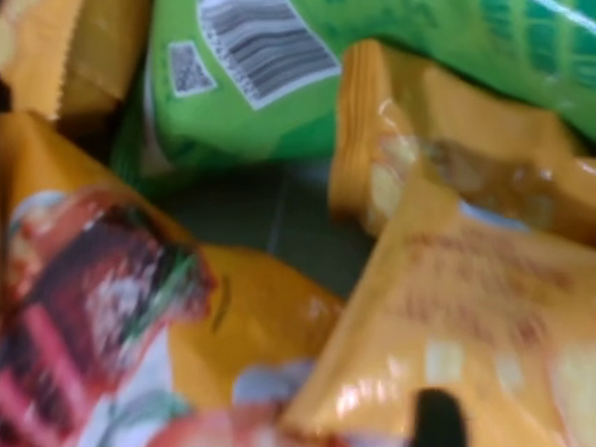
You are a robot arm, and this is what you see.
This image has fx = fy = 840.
- In this picture, how far from the camera is the orange pack seen at (530, 361)?
- It's 16.4 cm away.
- Is the point at (520, 124) located more distant from the camera compared to the point at (359, 411)? (yes/no)
- yes
- Compute the depth difference, the point at (270, 135) minus the point at (492, 108).
- Just about 4.1 cm.
- Measure the point at (125, 342) to the orange pack seen at (530, 361), straight line.
- Somewhere around 8.6 cm.
- Need the farther of the point at (426, 51) and the point at (541, 47) from the camera.
- The point at (426, 51) lies farther out.
- At what distance from the camera does the point at (125, 342) appear?
- Around 18.6 cm.
